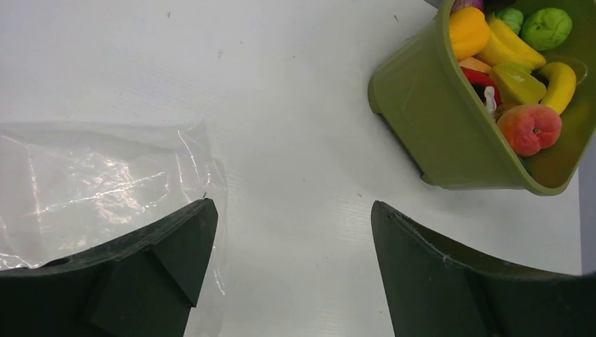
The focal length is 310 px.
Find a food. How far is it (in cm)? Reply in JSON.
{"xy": [530, 124], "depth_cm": 43.0}
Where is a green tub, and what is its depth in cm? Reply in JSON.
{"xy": [423, 96], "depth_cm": 37.9}
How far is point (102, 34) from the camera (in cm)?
33.8
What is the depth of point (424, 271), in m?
0.083
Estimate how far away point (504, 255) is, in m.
0.560
